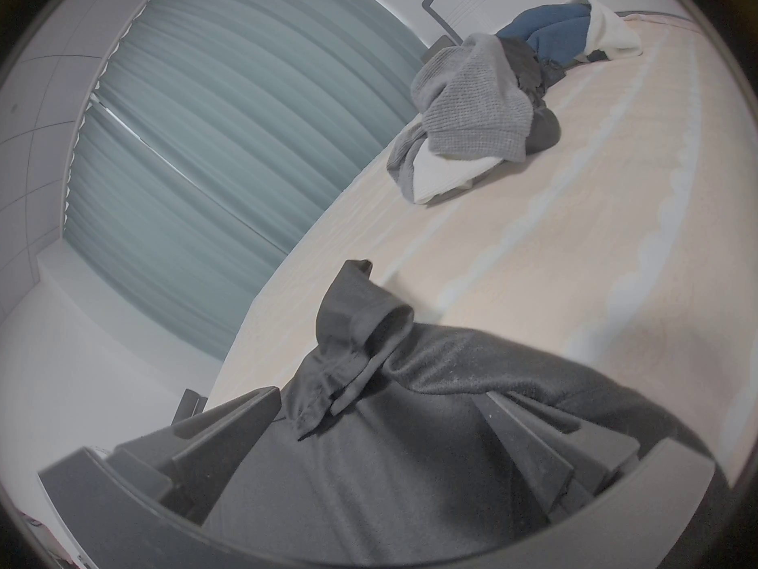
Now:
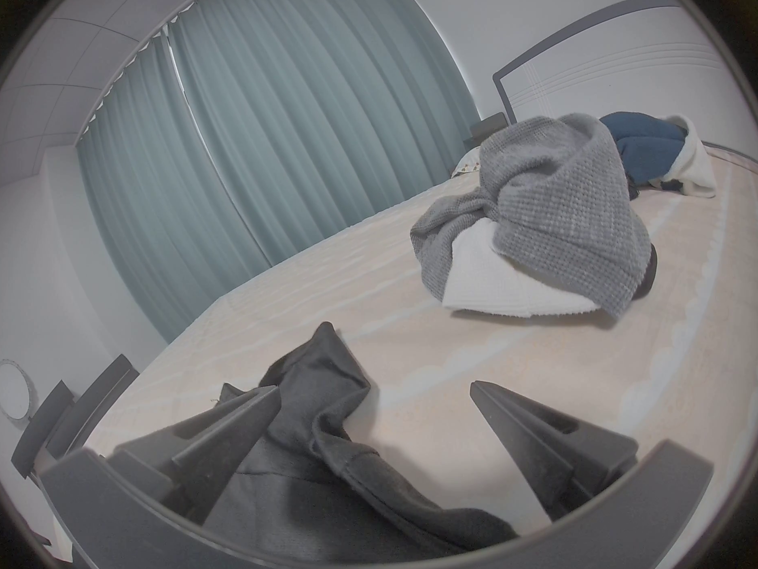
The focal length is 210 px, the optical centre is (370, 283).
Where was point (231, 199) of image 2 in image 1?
[229, 212]
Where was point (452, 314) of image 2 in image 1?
[427, 207]
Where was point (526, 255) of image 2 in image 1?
[444, 147]
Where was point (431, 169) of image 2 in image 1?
[399, 111]
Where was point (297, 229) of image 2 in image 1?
[298, 213]
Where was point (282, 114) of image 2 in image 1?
[242, 118]
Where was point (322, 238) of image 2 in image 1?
[322, 210]
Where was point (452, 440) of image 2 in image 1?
[434, 262]
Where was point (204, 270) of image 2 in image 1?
[230, 284]
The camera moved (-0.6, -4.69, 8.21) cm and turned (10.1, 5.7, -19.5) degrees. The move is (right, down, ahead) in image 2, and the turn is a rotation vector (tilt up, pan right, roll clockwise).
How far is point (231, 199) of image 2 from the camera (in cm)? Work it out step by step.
Match in image 1: (229, 212)
Lens distortion: too large to triangulate
Depth ≈ 120.6 cm
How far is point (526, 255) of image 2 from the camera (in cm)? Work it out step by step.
Match in image 1: (444, 147)
Lens distortion: too large to triangulate
Depth ≈ 9.6 cm
